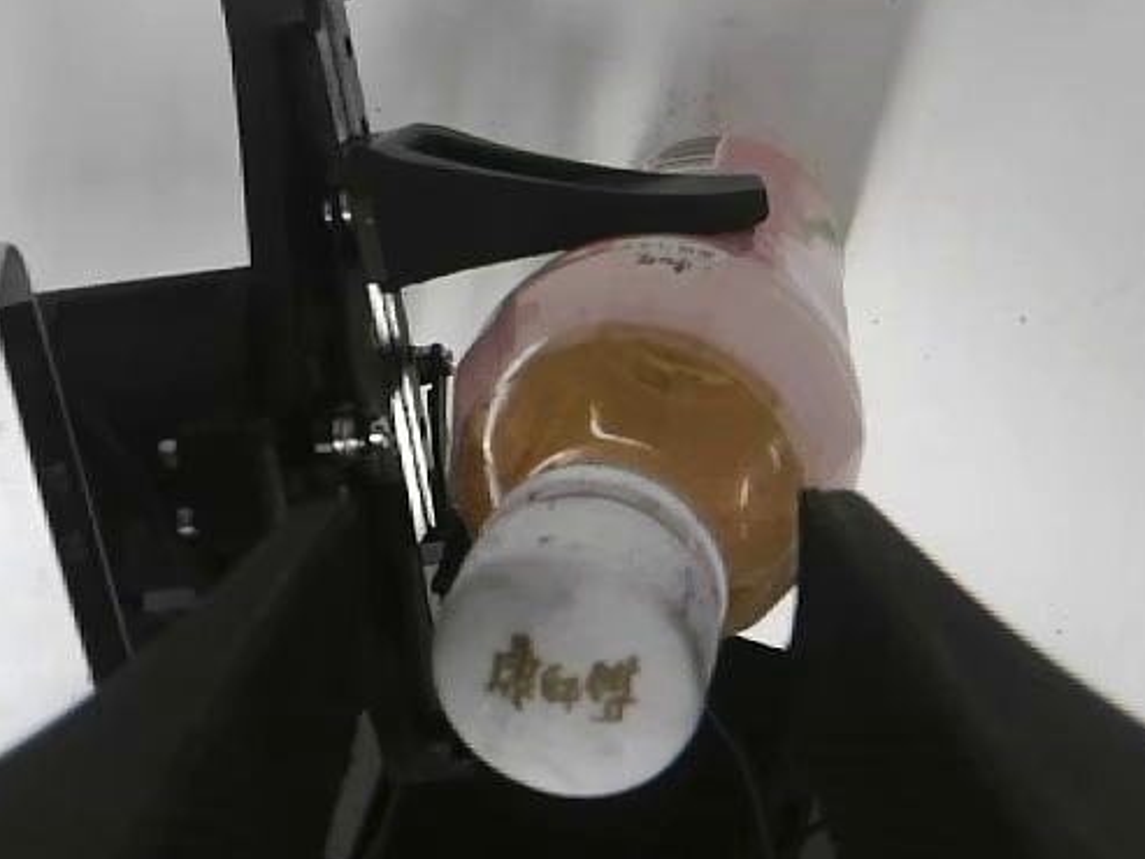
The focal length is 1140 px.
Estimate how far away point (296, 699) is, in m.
0.096
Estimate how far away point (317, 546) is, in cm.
10.3
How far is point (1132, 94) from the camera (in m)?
0.289
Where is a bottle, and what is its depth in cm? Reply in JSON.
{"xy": [656, 393], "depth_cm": 14.3}
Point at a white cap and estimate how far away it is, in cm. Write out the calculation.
Position in the image: (581, 614)
Edges: (535, 789), (622, 469)
Size in the image = √((622 - 535)² + (789 - 469)²) = 332 px
Physical size ≈ 3.4 cm
Distance from the camera = focal length × physical size / size in the image = 1140 × 3.4 / 332 = 11.7 cm
